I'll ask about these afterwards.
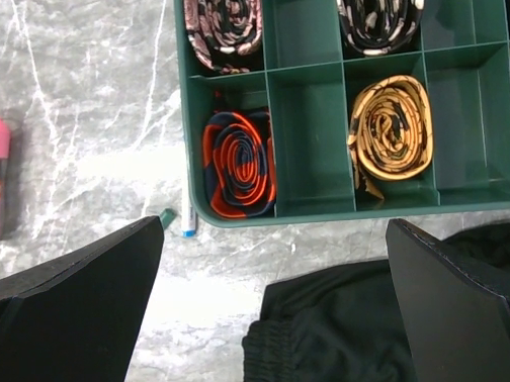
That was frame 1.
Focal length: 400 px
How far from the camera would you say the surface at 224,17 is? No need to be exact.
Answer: 34 cm
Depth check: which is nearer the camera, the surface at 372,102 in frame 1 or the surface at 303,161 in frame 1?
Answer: the surface at 372,102 in frame 1
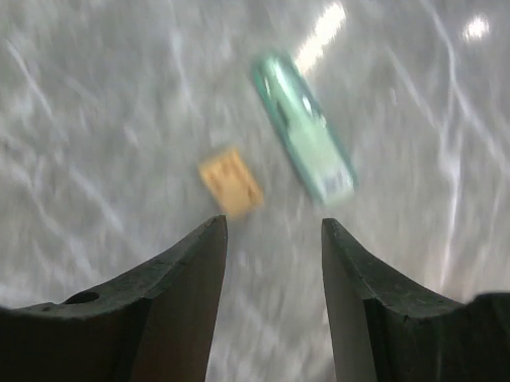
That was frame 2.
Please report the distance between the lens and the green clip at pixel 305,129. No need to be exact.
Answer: 20 cm
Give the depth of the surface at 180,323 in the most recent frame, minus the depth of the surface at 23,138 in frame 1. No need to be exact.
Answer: -35 cm
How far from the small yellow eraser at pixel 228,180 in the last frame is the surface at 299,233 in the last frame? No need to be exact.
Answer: 6 cm
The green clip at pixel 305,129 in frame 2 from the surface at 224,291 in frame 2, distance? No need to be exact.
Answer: 11 cm
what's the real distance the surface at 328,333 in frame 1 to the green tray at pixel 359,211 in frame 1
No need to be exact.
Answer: 12 cm
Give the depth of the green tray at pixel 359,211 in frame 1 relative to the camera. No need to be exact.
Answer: 28 cm
